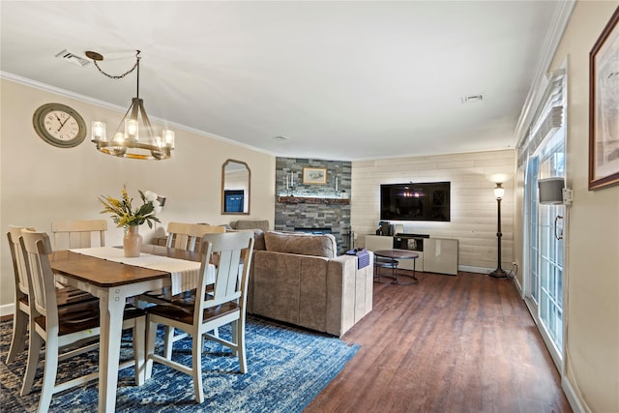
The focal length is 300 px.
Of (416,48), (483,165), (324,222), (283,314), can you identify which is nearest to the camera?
(416,48)

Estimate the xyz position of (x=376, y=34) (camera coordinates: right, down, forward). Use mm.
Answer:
(480, -1230, 2156)

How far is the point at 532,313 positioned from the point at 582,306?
211 centimetres

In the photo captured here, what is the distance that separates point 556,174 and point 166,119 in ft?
15.1

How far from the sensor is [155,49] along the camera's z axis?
8.00ft

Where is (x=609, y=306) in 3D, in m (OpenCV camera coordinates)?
(1.33, 0.44, 1.34)

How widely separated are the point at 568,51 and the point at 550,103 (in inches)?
20.6

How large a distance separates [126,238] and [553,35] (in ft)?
11.1

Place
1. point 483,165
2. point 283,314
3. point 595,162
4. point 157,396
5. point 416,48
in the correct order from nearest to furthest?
point 595,162 < point 157,396 < point 416,48 < point 283,314 < point 483,165

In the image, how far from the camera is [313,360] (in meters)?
2.34

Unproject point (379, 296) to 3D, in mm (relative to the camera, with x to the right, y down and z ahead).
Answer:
(963, 1236, 4145)

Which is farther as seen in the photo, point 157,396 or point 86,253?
point 86,253

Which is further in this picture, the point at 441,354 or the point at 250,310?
the point at 250,310

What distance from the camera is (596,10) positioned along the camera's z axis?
1.49 metres

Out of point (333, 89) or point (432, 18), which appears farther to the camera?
point (333, 89)

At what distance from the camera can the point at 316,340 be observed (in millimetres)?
2689

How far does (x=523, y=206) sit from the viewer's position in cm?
413

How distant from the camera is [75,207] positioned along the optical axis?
138 inches

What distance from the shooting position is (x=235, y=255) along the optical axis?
2.00 metres

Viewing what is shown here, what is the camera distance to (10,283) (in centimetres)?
308

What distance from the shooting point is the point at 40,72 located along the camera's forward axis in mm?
2900

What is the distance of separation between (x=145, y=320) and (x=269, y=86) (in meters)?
2.37

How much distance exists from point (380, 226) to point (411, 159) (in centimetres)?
161
